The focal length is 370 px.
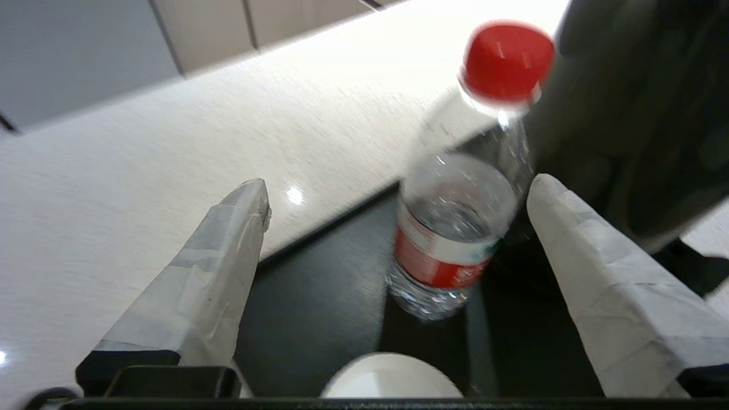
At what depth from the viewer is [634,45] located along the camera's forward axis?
0.161 metres

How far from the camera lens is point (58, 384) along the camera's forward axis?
27.0cm

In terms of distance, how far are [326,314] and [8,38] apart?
1.587m

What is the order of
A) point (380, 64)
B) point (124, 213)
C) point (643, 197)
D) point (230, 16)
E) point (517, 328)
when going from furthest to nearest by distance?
point (230, 16) > point (380, 64) > point (124, 213) > point (517, 328) > point (643, 197)

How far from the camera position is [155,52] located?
1502 millimetres

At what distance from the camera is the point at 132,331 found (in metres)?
0.074

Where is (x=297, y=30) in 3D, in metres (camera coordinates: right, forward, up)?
(-0.360, 1.900, 0.927)

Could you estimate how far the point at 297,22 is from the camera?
6.209ft

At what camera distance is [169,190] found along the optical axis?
38.6 centimetres

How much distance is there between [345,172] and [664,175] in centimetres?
27.6

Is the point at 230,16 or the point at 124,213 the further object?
the point at 230,16

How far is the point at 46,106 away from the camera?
4.550 feet

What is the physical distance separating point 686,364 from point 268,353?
0.266 meters

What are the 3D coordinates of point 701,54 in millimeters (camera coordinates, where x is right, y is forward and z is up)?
(135, 149, 63)

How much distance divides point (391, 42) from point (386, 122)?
0.603 ft

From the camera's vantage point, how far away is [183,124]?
450mm

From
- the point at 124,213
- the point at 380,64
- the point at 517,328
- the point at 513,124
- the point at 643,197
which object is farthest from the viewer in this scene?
the point at 380,64

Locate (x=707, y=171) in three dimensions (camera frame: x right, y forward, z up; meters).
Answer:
(0.170, 0.184, 0.020)

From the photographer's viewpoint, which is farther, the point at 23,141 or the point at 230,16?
the point at 230,16

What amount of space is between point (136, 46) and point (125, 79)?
148 millimetres

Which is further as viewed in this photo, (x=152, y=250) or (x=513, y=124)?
(x=152, y=250)

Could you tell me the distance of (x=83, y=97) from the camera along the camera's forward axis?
4.723 ft

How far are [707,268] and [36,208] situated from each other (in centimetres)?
61.5
